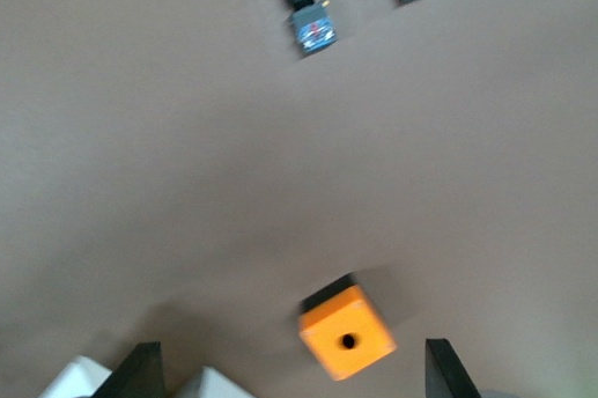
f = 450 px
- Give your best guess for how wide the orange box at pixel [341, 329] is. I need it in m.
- 0.082 m
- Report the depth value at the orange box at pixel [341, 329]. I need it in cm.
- 47.8 cm
